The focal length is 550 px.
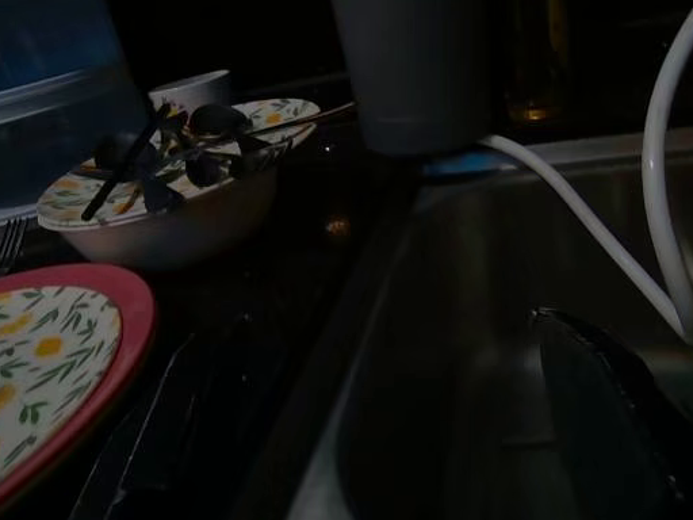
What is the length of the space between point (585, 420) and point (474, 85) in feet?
1.188

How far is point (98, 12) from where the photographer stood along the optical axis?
526 millimetres

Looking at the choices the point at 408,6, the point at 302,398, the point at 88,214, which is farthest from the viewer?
the point at 408,6

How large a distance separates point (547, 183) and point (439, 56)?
0.125 m

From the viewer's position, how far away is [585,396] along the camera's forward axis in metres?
0.088

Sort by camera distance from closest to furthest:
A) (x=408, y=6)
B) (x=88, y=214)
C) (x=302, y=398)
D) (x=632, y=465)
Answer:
1. (x=632, y=465)
2. (x=302, y=398)
3. (x=88, y=214)
4. (x=408, y=6)

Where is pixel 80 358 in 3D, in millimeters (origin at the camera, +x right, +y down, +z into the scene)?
(-110, 40, 227)

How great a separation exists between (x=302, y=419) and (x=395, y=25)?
0.286m

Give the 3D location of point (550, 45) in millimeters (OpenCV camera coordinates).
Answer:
(159, -167, 421)

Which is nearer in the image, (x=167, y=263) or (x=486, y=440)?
(x=167, y=263)

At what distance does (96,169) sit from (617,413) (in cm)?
37.0

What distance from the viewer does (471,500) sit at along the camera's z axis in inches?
14.81

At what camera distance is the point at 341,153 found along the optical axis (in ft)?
1.558

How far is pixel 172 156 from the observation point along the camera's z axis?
33.6 centimetres

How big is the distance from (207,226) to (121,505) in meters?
0.249

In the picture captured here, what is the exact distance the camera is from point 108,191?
30.0 cm

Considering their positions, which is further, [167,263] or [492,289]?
[492,289]

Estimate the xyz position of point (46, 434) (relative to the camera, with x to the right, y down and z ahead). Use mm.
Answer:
(-99, 57, 181)

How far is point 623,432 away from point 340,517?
141mm

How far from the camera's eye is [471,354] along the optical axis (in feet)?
1.451

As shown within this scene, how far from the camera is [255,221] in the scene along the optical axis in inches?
13.03

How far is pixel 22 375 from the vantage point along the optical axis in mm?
229

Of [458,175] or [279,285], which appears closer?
[279,285]
